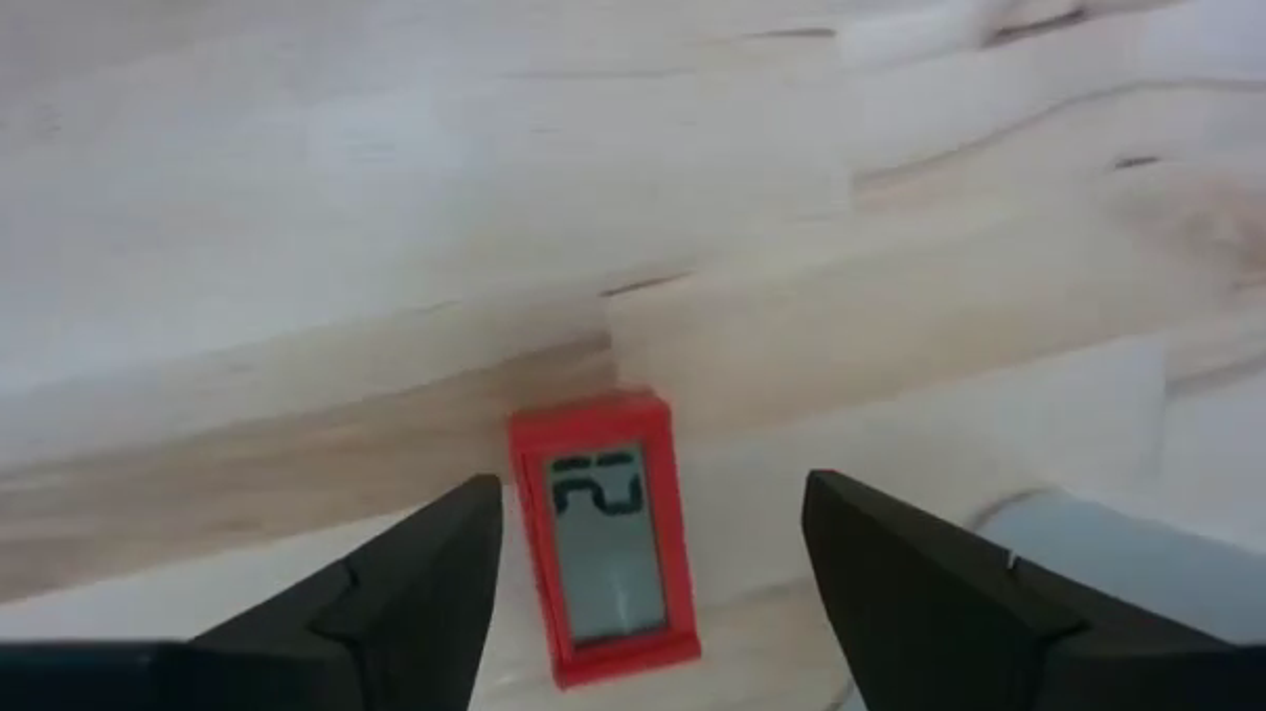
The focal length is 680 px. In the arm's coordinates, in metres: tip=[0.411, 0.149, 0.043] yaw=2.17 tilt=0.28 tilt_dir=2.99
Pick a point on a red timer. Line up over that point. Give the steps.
Red timer: at (593, 452)
Going straight down, the gripper lands at: (619, 451)
Offset right in the picture: about -0.006 m
Offset up in the picture: about 0.000 m
Picture right, in the arm's axes = (cos(yaw), sin(yaw)) = (cos(2.17), sin(2.17)) = (-0.564, 0.826)
Picture up, in the arm's axes = (-sin(yaw), cos(yaw)) = (-0.826, -0.564)
Move = offset right * picture right + offset up * picture up = -0.006 * (-0.564, 0.826) + 0.000 * (-0.826, -0.564) = (0.003, -0.005) m
Goal = tip + move = (0.411, 0.149) + (0.003, -0.005) = (0.414, 0.144) m
Length of the move = sqrt(0.003^2 + (-0.005)^2) = 0.006 m
Lined up before moving (within 0.02 m)? 0.006 < 0.02, so yes
